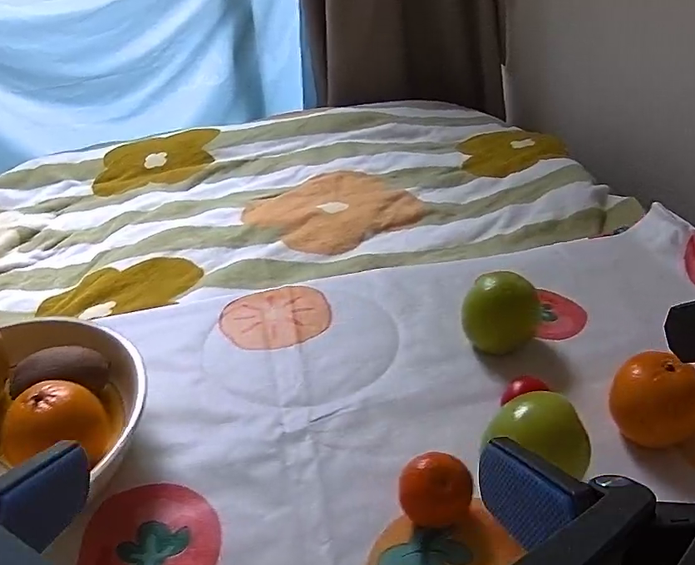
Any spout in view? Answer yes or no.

no

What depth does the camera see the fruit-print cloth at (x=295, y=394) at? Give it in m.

Approximately 0.37 meters.

